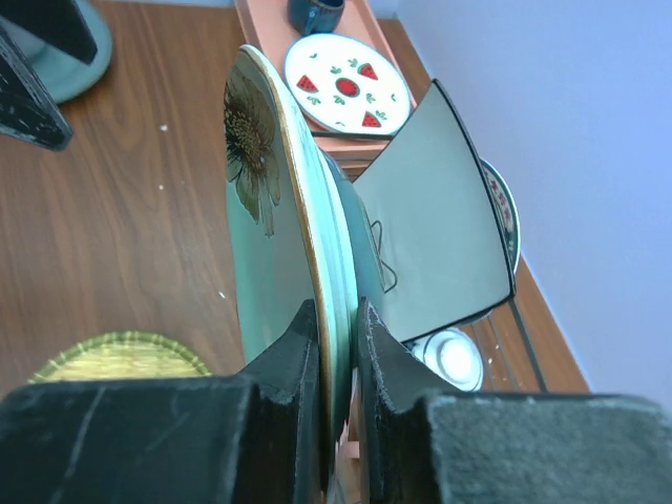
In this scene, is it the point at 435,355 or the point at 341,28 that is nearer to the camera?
the point at 435,355

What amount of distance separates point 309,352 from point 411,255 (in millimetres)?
358

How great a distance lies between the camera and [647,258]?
0.52 meters

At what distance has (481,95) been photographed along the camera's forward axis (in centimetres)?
68.6

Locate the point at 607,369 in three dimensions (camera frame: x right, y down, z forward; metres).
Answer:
(0.381, 0.160, 0.592)

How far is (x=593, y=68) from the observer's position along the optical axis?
1.729 ft

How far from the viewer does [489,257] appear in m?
0.35

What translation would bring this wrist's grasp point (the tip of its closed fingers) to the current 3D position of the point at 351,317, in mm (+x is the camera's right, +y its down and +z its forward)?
(3, -1, -29)

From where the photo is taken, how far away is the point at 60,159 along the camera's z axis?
45.9 cm

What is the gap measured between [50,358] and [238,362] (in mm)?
174

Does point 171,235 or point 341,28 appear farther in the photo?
point 341,28

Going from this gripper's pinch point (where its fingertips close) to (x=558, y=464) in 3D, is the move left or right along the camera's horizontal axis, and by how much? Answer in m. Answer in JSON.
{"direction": "right", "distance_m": 0.017}

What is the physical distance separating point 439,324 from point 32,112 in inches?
13.94

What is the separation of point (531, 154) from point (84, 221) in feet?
2.00

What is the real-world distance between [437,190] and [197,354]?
298mm

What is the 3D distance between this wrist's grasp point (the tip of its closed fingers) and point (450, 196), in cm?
27.3

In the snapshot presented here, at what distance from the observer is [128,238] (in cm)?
45.3

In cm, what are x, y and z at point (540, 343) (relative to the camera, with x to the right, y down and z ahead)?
(29.1, 12.7, 61.1)

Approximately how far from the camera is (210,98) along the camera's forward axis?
566 mm

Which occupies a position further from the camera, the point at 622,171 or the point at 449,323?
the point at 622,171

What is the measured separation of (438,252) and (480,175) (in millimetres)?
88

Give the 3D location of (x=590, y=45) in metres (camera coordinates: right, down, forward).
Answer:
(0.316, -0.273, 0.524)

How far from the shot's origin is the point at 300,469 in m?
0.07

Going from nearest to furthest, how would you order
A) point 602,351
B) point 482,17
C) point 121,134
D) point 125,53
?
point 121,134 < point 125,53 < point 602,351 < point 482,17

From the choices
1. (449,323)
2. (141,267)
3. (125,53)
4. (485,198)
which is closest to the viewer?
(485,198)

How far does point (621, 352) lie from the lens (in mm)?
571

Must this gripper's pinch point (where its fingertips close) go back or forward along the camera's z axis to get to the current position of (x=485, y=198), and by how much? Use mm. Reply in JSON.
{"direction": "forward", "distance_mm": 202}
